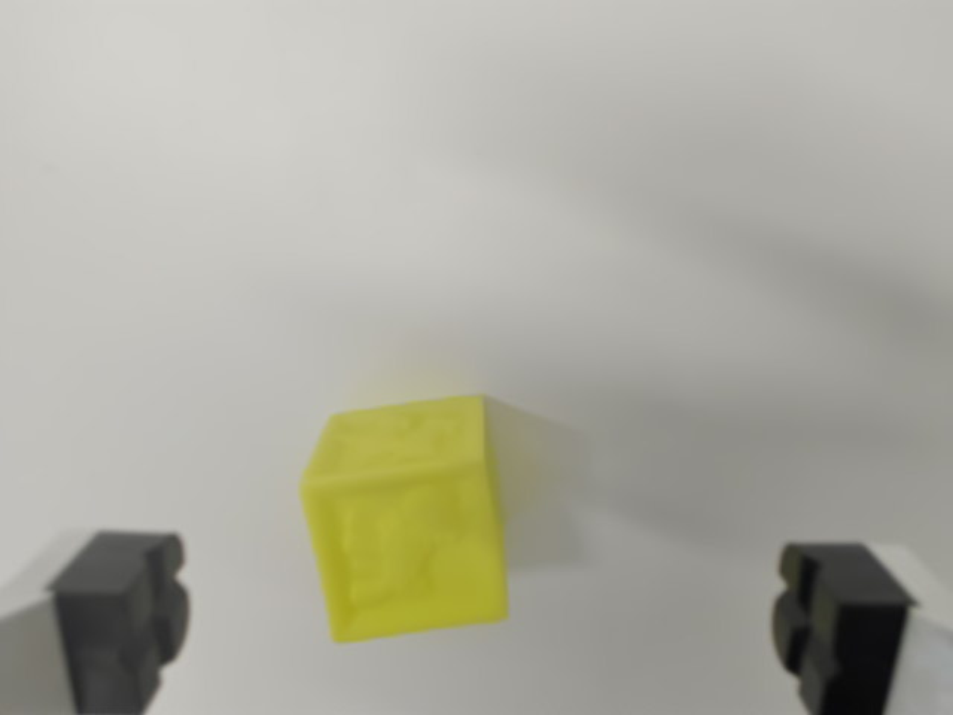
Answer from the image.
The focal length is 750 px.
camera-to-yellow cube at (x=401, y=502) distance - 22 cm
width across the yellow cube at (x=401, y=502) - 6 cm
